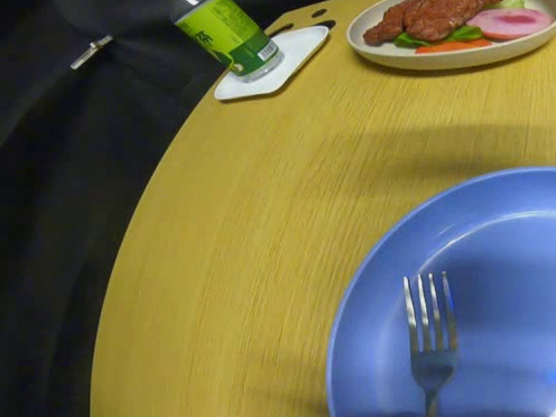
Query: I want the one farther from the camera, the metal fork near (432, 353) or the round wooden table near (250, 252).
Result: The round wooden table
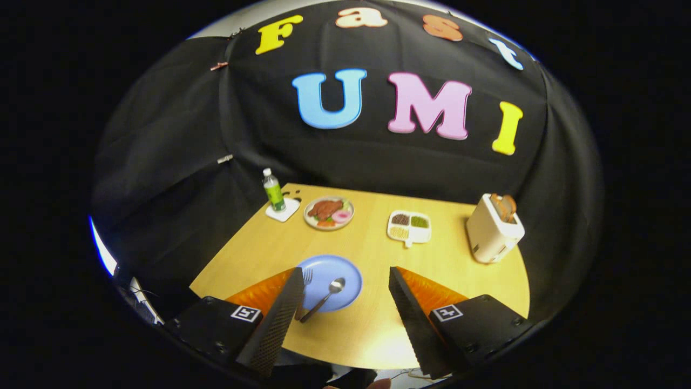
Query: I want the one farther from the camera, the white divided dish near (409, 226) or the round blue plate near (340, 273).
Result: The white divided dish
